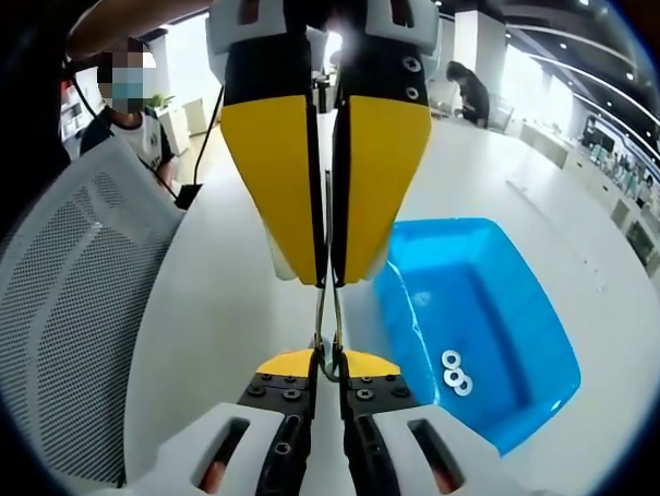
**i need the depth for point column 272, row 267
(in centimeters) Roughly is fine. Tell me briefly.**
The camera sees point column 272, row 267 at a depth of 21 centimetres.

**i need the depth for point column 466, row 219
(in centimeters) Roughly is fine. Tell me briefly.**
The camera sees point column 466, row 219 at a depth of 17 centimetres.

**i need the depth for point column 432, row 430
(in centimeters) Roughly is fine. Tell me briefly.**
The camera sees point column 432, row 430 at a depth of 5 centimetres.

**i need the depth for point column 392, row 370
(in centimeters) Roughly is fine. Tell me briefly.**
The camera sees point column 392, row 370 at a depth of 8 centimetres.

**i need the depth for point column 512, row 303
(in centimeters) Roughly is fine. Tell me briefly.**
The camera sees point column 512, row 303 at a depth of 14 centimetres.

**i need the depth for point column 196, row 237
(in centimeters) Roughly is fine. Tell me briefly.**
The camera sees point column 196, row 237 at a depth of 24 centimetres.

